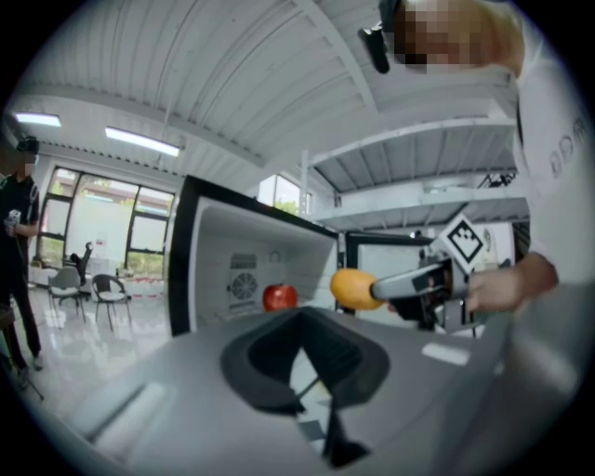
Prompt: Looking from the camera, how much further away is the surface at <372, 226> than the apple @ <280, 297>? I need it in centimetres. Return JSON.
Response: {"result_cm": 79.9}

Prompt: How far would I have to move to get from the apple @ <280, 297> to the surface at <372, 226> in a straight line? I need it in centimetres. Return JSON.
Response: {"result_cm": 104.6}

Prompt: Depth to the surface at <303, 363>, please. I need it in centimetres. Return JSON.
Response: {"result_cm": 35.9}

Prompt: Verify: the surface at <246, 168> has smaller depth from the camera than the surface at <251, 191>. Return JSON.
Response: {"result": true}

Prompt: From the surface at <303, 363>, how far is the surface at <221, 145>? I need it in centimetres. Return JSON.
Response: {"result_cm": 250.7}

